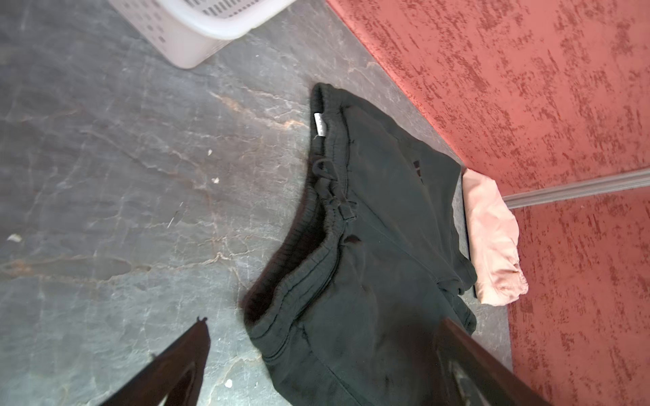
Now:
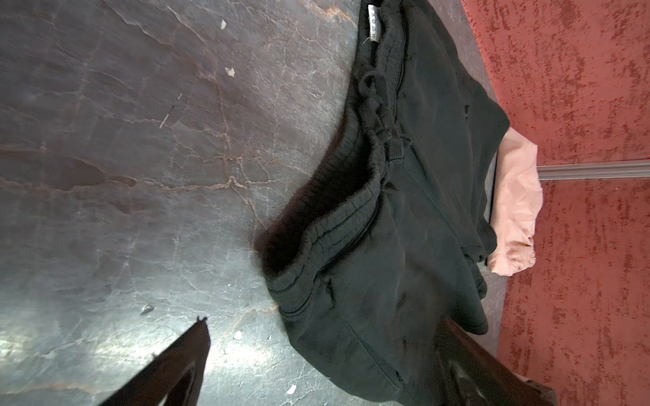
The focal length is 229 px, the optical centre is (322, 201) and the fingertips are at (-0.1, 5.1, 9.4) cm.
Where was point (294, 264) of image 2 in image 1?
[267, 314]
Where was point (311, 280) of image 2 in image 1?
[286, 327]
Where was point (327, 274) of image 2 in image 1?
[300, 321]
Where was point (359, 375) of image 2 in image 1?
out of view
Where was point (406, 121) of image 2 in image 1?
[357, 186]
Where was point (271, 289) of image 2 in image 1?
[251, 337]
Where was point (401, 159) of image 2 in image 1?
[353, 217]
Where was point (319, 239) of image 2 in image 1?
[289, 292]
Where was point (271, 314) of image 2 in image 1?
[256, 363]
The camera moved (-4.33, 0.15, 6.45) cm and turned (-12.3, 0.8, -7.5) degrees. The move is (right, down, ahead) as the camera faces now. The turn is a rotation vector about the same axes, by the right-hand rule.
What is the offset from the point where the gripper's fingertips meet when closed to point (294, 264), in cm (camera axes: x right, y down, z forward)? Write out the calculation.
Same point in image 1: (267, 314)
Lens distortion: small
With the camera's turn undone = (267, 314) rotated by (12.3, -0.8, 7.5) degrees = (258, 251)
Disparity in x = 258 - 294 = -36 px
Pixels from centre = 258 - 322 = -64 px
Depth = (focal length × move right - pixels from centre × move ahead) / disparity = (229 × (-4.33) - (-64) × 6.45) / (-36) = (-991.57 - (-412.8)) / (-36) = -578.77 / (-36) = 16.1 cm
Right of the camera ≈ -2.0 cm
Down from the camera ≈ 4.2 cm
From the fingertips = (right, down, depth) - fingertips = (-2.0, 4.2, 16.1) - (-0.1, 5.1, 9.4) = (-1.9, -0.9, 6.7) cm
Between the fingers? no
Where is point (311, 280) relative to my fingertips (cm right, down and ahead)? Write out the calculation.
Same point in image 1: (286, 327)
Lens distortion: small
With the camera's turn undone = (286, 327) rotated by (12.3, -0.8, 7.5) degrees = (274, 264)
Disparity in x = 274 - 311 = -37 px
Pixels from centre = 274 - 322 = -48 px
Depth = (focal length × move right - pixels from centre × move ahead) / disparity = (229 × (-4.33) - (-48) × 6.45) / (-37) = (-991.57 - (-309.6)) / (-37) = -681.97 / (-37) = 18.4 cm
Right of the camera ≈ -0.9 cm
Down from the camera ≈ 5.9 cm
From the fingertips = (right, down, depth) - fingertips = (-0.9, 5.9, 18.4) - (-0.1, 5.1, 9.4) = (-0.8, 0.8, 9.0) cm
Between the fingers? no
